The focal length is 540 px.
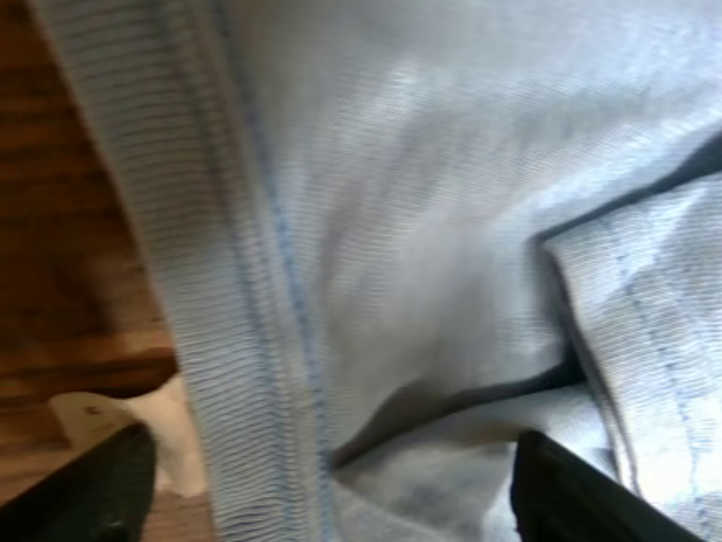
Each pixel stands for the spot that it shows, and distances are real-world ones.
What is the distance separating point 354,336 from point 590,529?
0.041 metres

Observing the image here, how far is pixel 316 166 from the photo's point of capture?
7.2 cm

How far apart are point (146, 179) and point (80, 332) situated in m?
0.026

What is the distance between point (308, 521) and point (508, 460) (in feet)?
0.129

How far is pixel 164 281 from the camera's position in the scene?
0.075m

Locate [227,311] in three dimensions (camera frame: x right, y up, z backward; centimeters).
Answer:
(-2.0, -0.6, -7.9)

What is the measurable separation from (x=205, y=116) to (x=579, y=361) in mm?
75

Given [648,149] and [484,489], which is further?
[484,489]

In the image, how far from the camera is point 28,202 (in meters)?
0.067

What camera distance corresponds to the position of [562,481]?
0.252ft

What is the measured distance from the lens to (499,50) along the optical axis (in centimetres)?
7.0

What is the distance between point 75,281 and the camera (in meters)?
0.073

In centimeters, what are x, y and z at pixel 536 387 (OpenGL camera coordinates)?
(3.1, -2.1, -9.8)

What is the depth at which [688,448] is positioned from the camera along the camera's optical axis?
10.6 centimetres

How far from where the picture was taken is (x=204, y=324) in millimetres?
80

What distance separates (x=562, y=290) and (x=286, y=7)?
0.061 m

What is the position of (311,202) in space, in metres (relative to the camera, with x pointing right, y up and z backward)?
(-0.007, 0.010, -0.074)

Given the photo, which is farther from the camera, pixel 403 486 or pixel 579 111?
pixel 403 486

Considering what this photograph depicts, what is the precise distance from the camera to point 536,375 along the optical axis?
0.097m

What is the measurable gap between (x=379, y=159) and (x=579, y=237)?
0.036 meters
